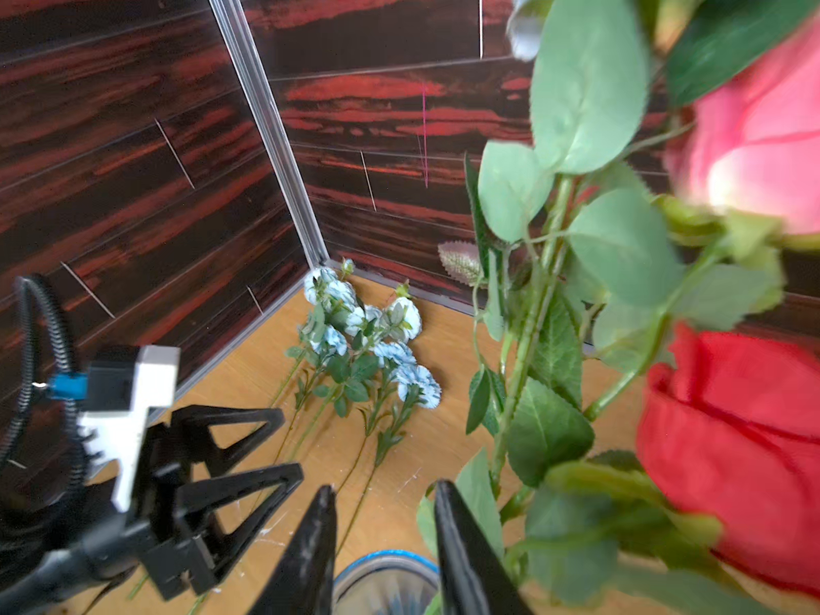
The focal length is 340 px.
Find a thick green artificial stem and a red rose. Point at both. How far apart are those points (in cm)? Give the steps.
Thick green artificial stem: pixel (714, 250), depth ≈ 10.6 cm
Red rose: pixel (752, 419), depth ≈ 9.3 cm
Offset in the image plane ≈ 4.5 cm
Depth offset = 10.6 - 9.3 = 1.3 cm
Total distance = sqrt(offset in the image plane^2 + depth offset^2) = sqrt(4.5^2 + 1.3^2) = 4.7 cm
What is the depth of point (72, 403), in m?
0.20
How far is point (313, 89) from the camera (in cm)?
59.6
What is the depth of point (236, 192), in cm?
72.0
